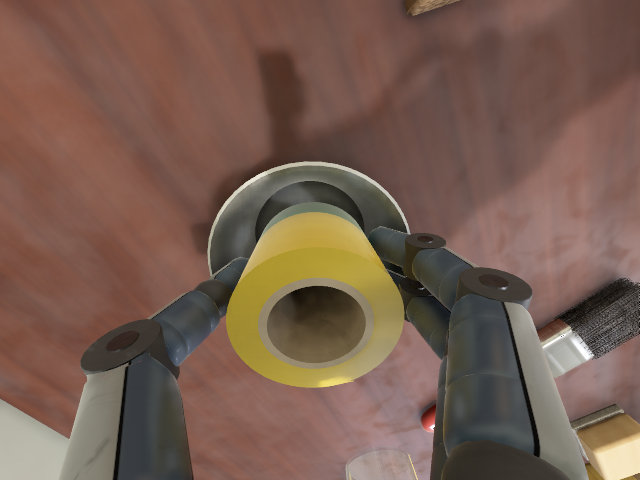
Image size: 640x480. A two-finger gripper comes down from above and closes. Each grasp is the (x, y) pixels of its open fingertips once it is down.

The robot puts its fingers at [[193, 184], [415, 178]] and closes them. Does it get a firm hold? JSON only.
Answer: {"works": false, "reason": "slips"}

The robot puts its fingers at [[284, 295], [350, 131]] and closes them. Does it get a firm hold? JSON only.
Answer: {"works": false, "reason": "finger_hits_object"}

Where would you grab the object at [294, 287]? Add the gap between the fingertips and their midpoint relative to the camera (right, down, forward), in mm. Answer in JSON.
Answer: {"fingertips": [[222, 286], [403, 273]], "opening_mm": 85, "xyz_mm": [-3, 18, 109]}

